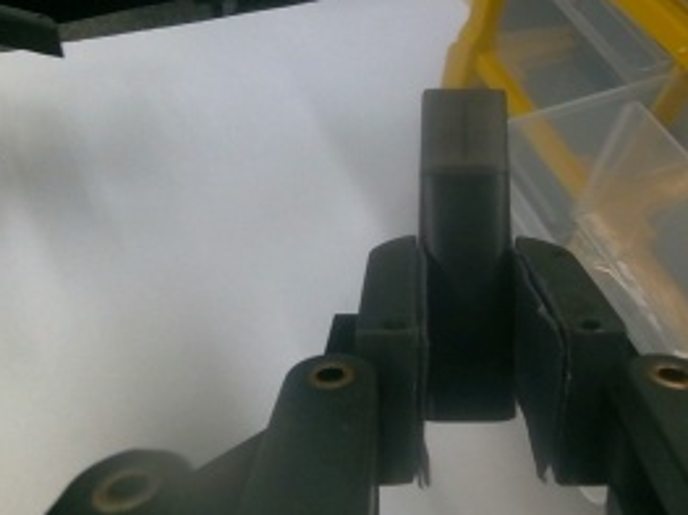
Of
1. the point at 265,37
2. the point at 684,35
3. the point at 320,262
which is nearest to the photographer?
the point at 684,35

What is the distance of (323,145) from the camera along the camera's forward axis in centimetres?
44.8

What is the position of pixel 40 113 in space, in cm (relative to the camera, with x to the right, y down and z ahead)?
(-22.8, -11.0, 46.1)

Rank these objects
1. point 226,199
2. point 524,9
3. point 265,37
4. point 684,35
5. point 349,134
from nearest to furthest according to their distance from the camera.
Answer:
point 684,35 → point 524,9 → point 226,199 → point 349,134 → point 265,37

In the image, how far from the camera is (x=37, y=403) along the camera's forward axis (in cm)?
33.8

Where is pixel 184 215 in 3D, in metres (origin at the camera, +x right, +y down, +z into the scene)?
(-0.109, -0.029, 0.411)

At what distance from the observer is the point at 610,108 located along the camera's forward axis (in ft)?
0.657

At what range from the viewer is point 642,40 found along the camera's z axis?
0.694ft

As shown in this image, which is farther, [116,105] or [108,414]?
[116,105]

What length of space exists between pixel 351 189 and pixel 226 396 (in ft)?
0.563

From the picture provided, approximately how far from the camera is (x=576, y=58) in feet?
0.838

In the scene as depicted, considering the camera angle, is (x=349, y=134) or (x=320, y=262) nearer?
(x=320, y=262)

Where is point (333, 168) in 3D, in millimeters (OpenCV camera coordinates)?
(-7, -67, 435)

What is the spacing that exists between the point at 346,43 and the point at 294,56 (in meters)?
0.051

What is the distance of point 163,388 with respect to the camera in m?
0.343

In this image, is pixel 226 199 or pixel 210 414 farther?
pixel 226 199

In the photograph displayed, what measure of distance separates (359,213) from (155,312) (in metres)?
0.149

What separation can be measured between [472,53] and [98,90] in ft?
1.013

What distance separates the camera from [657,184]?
202 millimetres

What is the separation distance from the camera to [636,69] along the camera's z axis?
0.690 ft

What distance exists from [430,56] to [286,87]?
13.5 centimetres

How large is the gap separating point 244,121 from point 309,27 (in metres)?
0.135

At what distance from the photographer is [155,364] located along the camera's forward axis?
13.78 inches
